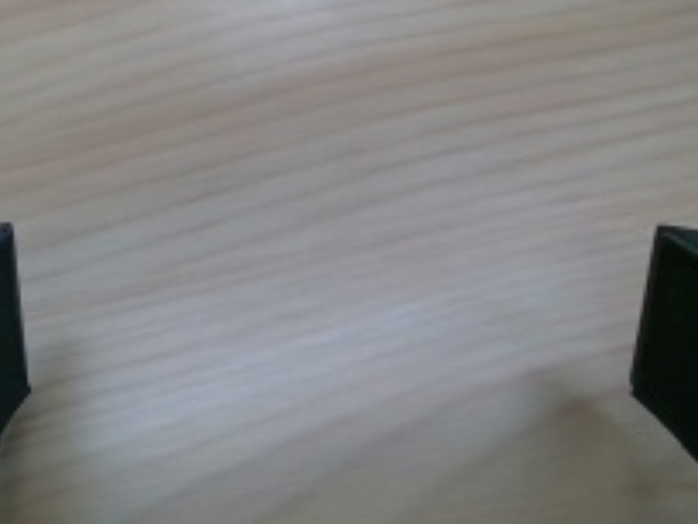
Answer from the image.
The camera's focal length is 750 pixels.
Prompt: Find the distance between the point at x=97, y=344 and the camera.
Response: 10.6 cm

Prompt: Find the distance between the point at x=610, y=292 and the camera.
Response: 12.1 cm

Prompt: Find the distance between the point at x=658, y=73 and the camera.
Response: 14.3 cm

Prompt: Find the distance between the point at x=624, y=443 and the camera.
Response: 11.0 cm

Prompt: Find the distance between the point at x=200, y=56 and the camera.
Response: 13.1 cm

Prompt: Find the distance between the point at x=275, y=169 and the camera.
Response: 12.3 cm

